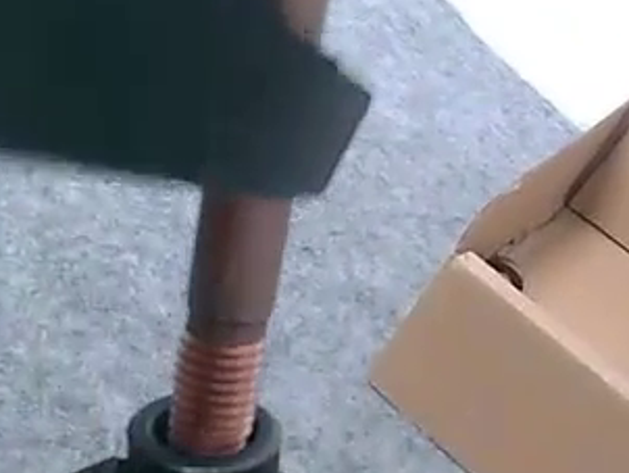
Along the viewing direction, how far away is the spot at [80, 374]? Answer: 29 cm
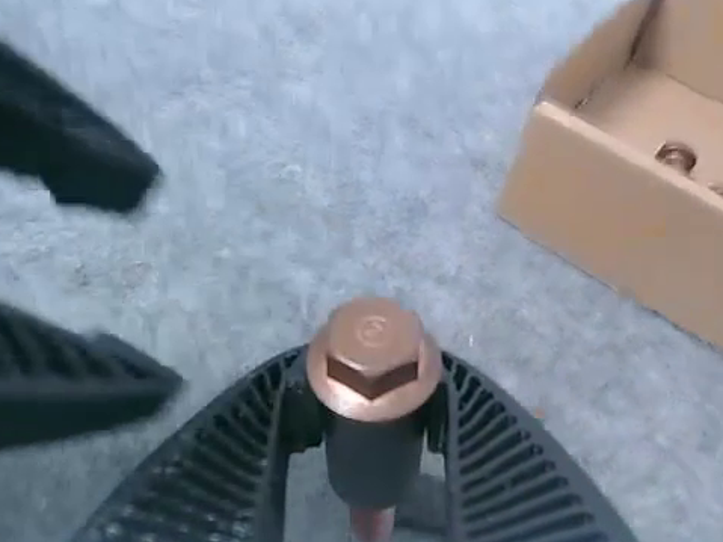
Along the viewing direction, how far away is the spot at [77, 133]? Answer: 11 cm
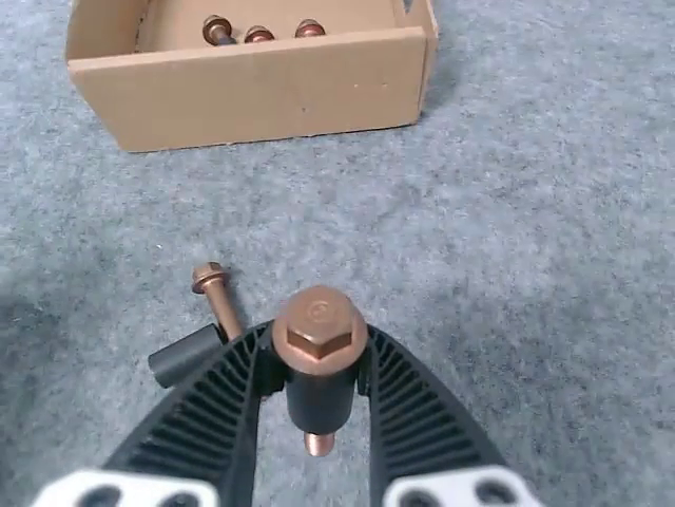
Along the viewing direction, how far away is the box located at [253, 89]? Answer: 26 cm
